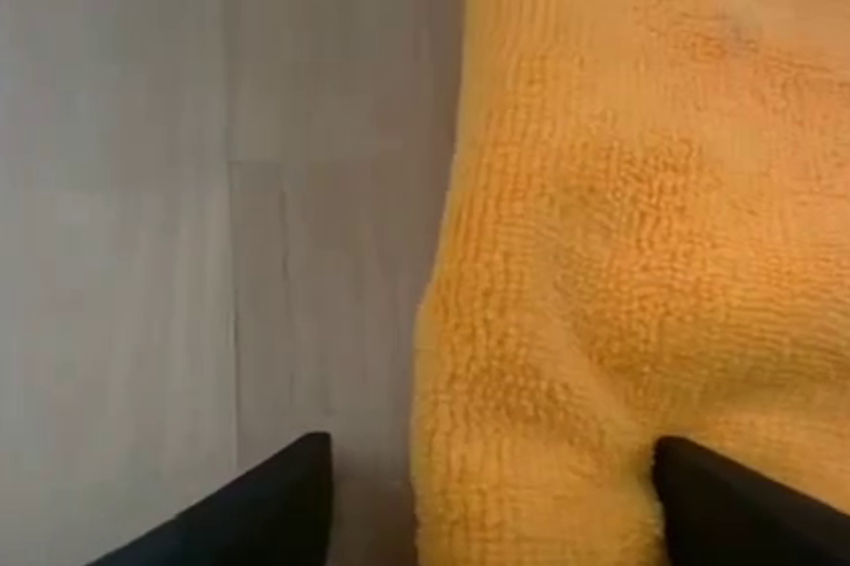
Q: How should the TCP move vertically in its camera image, up or down, to point straight at the towel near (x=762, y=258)?
A: Up
Q: depth of the towel
A: Approx. 11.7 centimeters
Q: hmm, the towel... left of my hand or right?
A: Right
